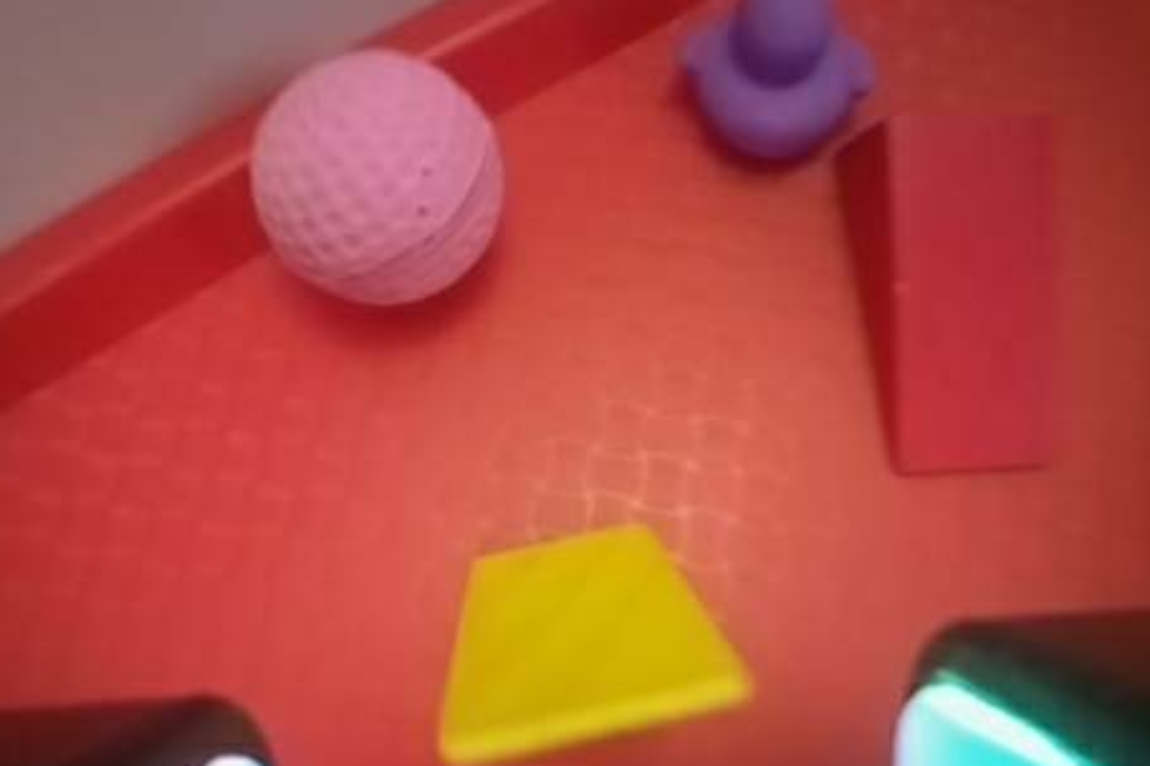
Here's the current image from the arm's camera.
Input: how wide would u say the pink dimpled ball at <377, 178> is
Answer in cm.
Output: 4 cm
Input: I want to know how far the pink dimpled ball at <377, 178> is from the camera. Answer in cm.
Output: 11 cm
